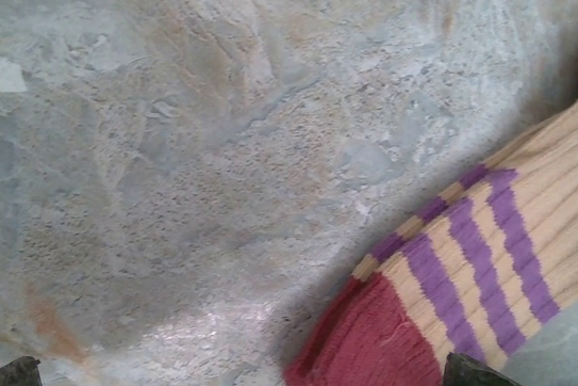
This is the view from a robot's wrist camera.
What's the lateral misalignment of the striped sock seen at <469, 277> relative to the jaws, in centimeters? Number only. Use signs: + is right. +8.4
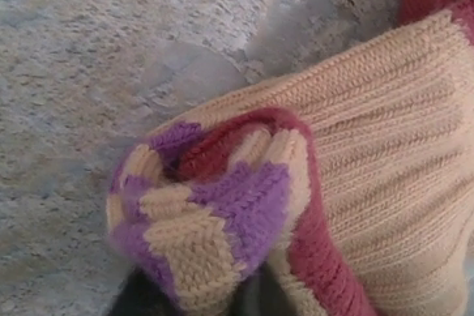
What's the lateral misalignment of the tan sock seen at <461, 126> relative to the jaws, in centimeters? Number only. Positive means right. +5.5
